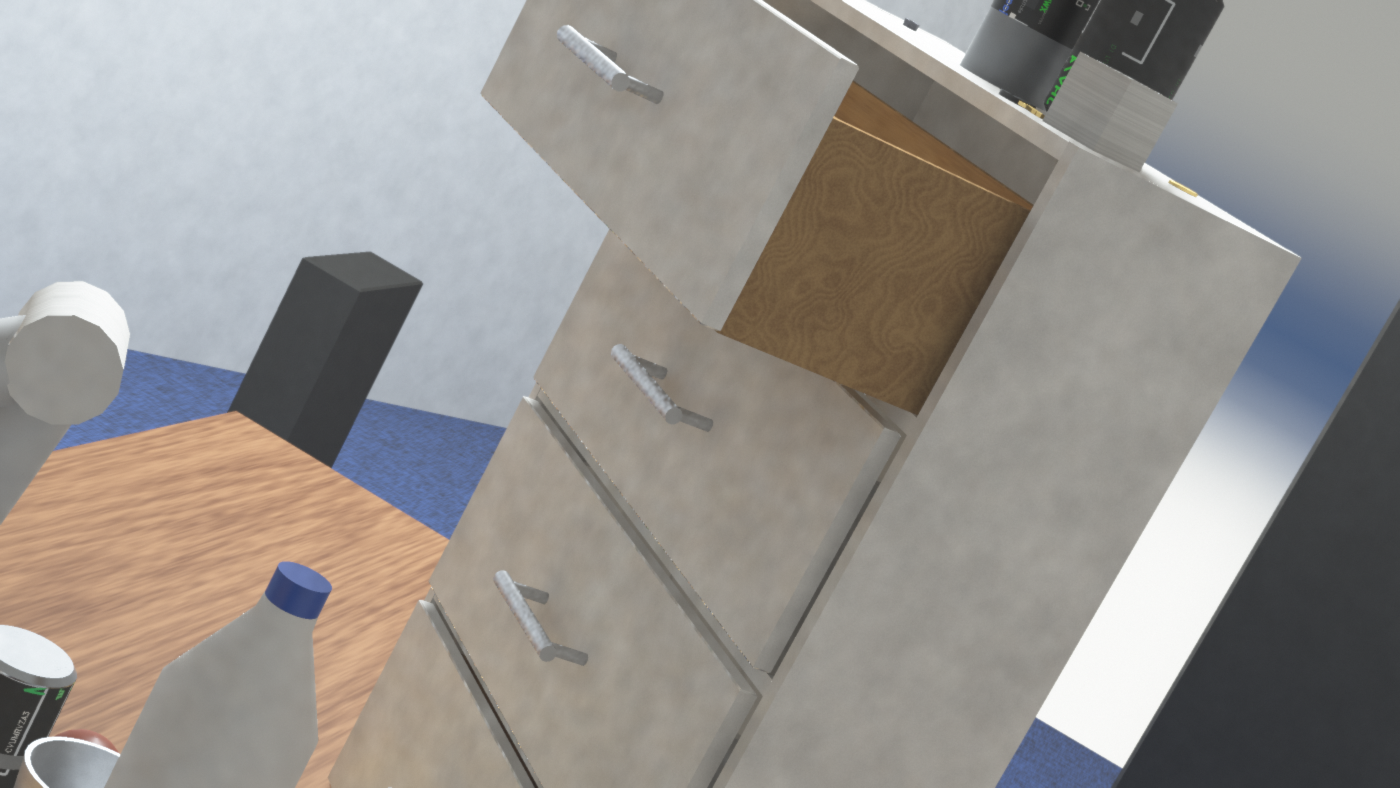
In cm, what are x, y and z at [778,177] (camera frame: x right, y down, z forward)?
(4.0, -10.9, 124.9)

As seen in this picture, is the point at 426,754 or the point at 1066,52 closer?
the point at 1066,52

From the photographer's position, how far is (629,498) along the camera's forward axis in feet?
5.068

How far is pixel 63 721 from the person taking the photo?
1701 mm

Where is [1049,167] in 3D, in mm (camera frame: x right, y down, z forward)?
(225, -146, 1593)

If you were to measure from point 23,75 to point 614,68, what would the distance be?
138.60 inches

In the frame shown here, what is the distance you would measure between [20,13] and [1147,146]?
360.4 cm

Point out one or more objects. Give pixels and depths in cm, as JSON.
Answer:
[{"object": "block", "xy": [1109, 112], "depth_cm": 133.3}]

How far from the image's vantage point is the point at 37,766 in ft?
4.674

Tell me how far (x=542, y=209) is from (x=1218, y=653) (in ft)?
6.834

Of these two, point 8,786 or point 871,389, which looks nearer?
point 871,389

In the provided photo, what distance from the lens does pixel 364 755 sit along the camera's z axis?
5.738ft

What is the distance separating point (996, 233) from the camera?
4.294ft

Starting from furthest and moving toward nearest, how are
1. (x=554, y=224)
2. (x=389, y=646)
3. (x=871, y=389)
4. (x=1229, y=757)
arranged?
(x=554, y=224), (x=1229, y=757), (x=389, y=646), (x=871, y=389)

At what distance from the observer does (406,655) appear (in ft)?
5.727

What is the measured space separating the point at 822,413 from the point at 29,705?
0.498 m

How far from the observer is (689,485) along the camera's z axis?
4.877ft

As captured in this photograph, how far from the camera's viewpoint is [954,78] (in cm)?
141.1
